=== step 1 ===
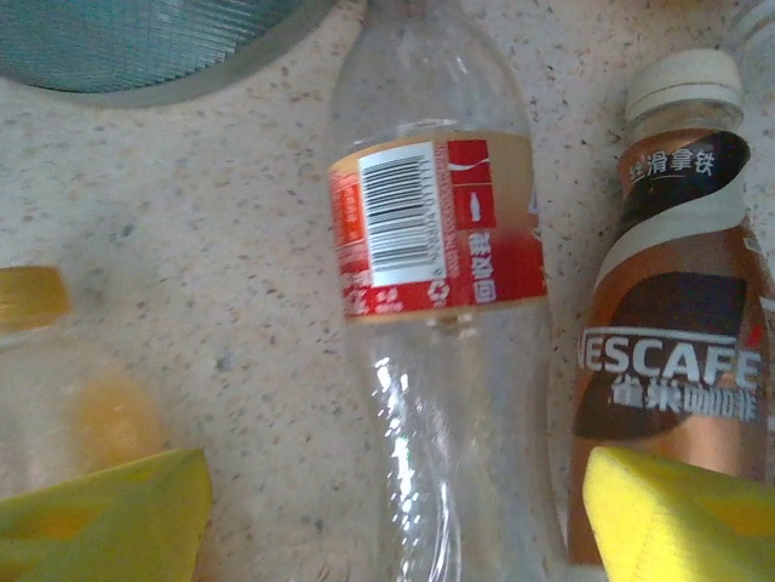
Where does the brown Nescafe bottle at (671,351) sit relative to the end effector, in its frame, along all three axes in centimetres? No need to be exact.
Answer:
right: 7cm; up: 1cm; forward: 4cm
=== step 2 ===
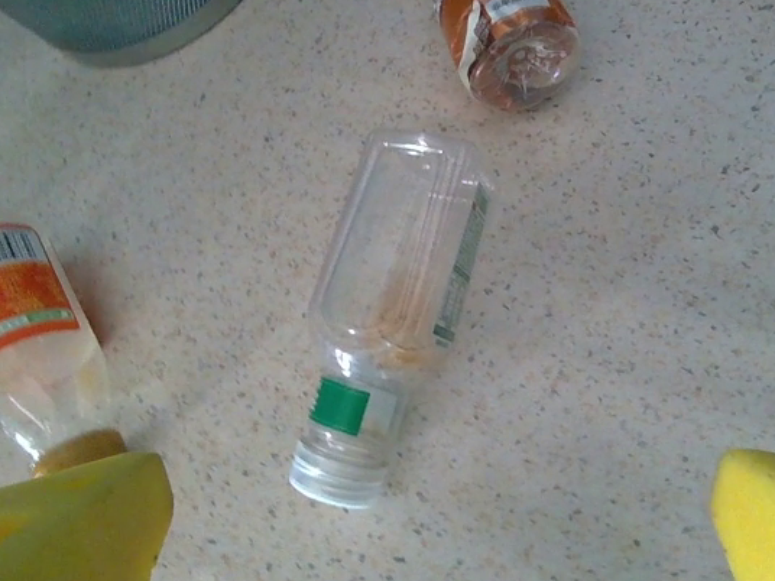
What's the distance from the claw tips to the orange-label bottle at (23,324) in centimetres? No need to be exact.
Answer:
28cm
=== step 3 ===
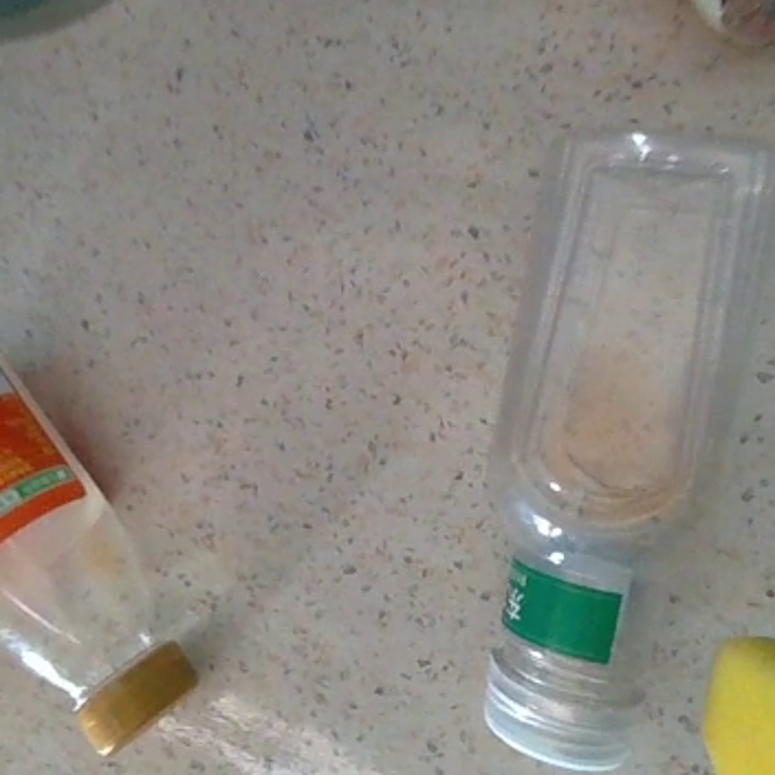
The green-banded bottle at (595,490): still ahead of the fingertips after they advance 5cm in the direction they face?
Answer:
yep
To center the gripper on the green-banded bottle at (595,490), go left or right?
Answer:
right
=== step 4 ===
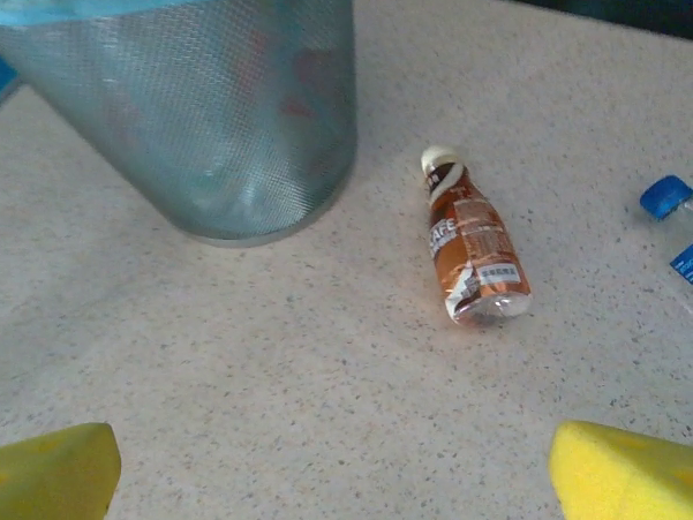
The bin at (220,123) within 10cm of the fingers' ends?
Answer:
nope
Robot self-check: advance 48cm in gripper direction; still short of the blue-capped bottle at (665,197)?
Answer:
nope
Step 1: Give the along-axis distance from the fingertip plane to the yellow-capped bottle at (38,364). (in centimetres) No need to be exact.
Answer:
9cm
